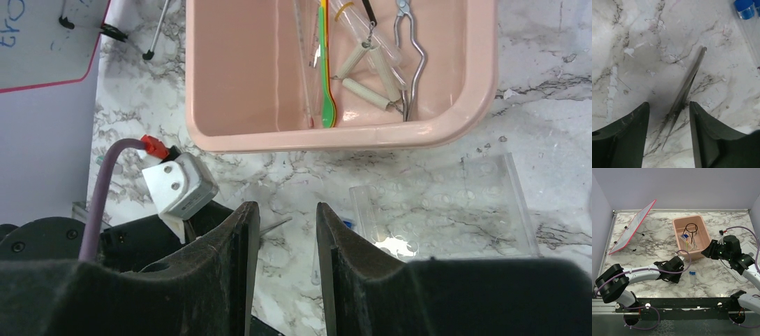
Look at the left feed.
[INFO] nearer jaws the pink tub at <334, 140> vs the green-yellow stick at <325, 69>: the pink tub
